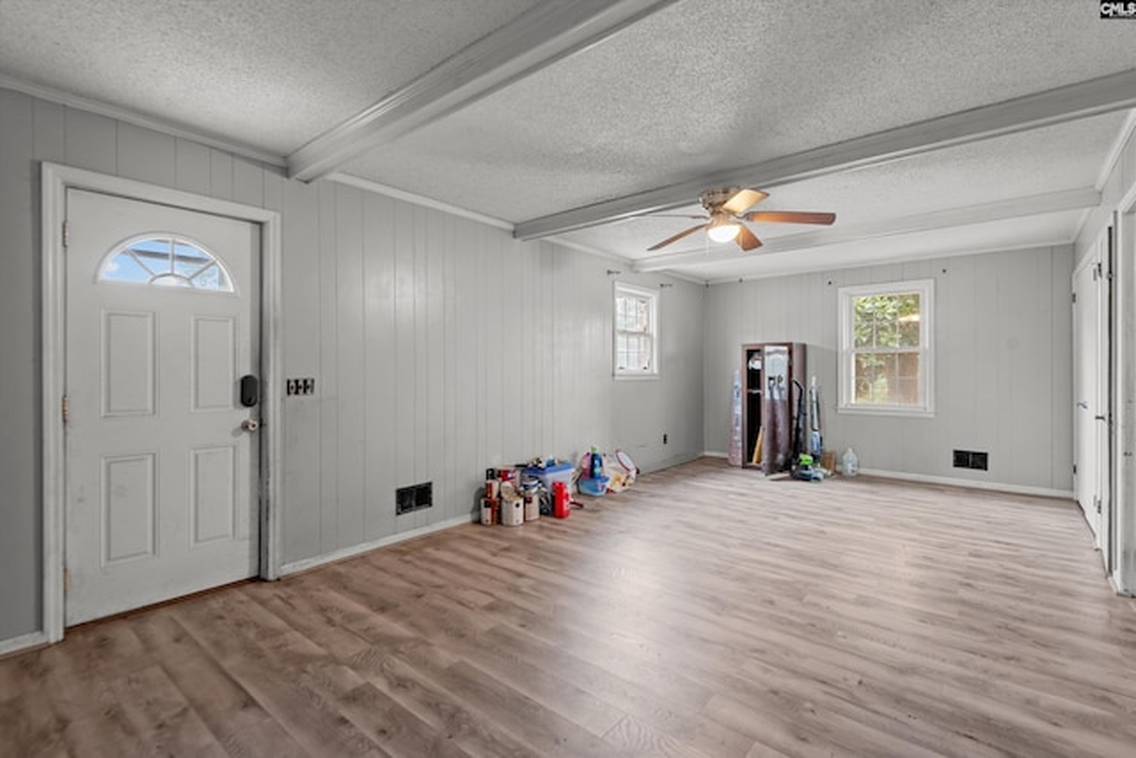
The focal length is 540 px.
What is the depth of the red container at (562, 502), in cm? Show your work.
Opposite edges: (560, 481), (561, 519)
Real size ≈ 32.4 cm
Apparent size = √((561 − 560)² + (519 − 481)²) = 38 px
Depth = focal length × real size ÷ apparent size = 540 × 32.4 ÷ 38 = 460.4 cm
